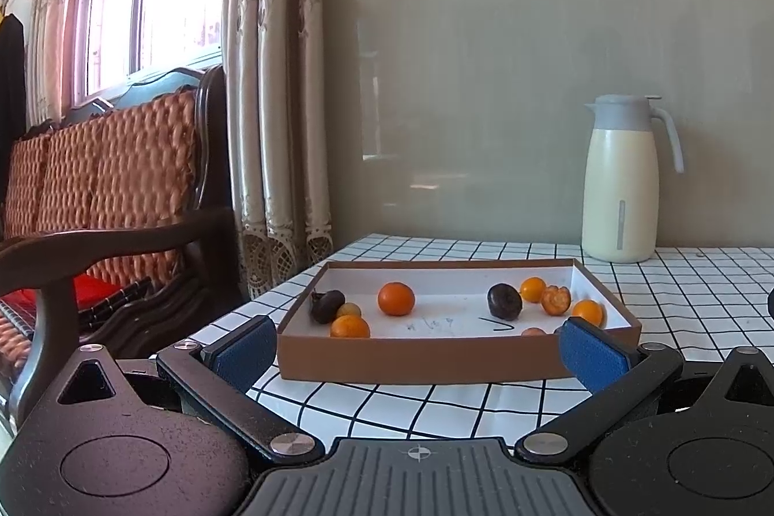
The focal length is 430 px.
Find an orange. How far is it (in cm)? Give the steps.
Location: (395, 297)
Opposite edges: (377, 298), (414, 298)
Size in the image = 414 - 377 = 37 px
Physical size ~ 4.3 cm
Distance from the camera = focal length * physical size / size in the image = 430 * 4.3 / 37 = 50.0 cm
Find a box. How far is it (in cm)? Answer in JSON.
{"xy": [450, 341], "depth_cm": 34.9}
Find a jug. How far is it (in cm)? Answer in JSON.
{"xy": [623, 175], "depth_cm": 62.8}
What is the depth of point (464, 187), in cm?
85.5
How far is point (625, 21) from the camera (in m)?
0.695
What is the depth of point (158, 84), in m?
0.987
